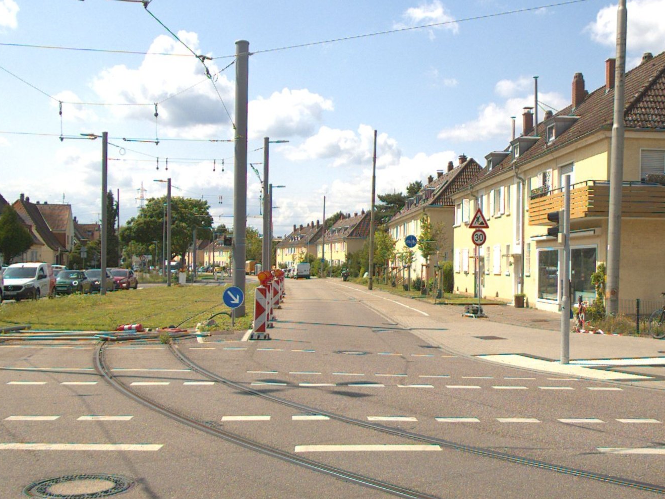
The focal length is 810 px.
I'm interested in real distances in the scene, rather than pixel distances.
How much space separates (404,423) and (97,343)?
1112 cm

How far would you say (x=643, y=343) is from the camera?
18737 mm

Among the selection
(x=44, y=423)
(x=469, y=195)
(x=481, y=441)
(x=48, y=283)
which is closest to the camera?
(x=481, y=441)

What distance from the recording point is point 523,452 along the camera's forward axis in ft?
23.0

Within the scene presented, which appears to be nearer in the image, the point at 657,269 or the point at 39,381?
the point at 39,381

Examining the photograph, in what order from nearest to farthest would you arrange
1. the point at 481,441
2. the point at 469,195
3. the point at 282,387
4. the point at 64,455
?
the point at 64,455 < the point at 481,441 < the point at 282,387 < the point at 469,195

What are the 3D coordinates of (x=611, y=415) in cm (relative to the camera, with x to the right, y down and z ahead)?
(329, 186, 935)

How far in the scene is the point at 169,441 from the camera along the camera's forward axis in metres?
7.46

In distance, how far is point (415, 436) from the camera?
7.61m

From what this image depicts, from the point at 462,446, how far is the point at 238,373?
6.30 metres

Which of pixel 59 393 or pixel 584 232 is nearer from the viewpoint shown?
pixel 59 393

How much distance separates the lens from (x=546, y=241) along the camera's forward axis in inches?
1350

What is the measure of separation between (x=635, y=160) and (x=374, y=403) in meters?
21.0

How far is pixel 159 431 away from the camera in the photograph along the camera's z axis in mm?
7911

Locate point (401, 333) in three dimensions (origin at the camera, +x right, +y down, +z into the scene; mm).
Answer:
(1929, 2241, 22583)

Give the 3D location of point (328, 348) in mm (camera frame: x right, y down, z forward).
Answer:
(-73, 2068, 17837)

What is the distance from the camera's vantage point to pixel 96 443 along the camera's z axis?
7.25 metres

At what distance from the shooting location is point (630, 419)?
8.89 metres

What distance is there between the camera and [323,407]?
9.39 metres

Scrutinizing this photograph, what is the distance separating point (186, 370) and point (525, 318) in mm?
19152

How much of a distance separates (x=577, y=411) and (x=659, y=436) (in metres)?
1.58

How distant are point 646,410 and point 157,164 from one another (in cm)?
3957

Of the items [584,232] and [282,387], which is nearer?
[282,387]
